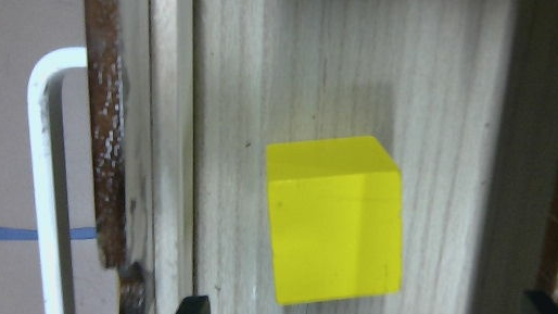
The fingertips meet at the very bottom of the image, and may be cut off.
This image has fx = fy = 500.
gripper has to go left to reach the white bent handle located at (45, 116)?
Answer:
Yes.
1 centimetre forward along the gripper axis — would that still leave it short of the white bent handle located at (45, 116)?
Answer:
Yes.
